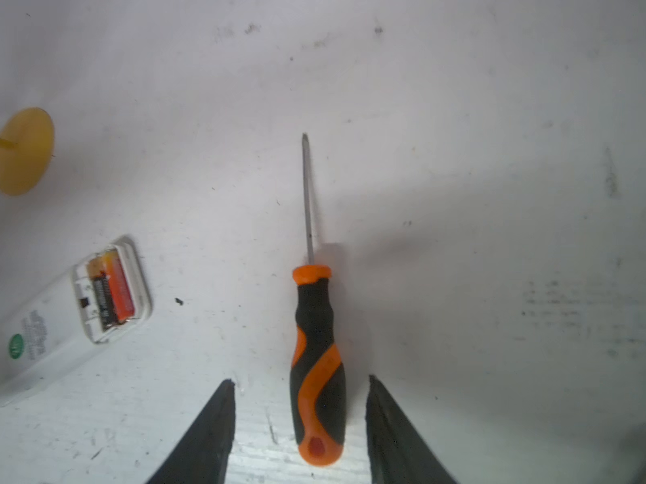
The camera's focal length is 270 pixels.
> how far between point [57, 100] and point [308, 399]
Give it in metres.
0.299 metres
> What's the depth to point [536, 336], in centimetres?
12.4 centimetres
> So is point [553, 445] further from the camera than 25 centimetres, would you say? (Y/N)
N
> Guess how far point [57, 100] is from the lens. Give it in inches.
8.4 inches
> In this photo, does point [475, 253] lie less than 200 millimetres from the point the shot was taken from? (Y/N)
Y
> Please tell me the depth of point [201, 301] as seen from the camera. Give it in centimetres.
15.9 centimetres
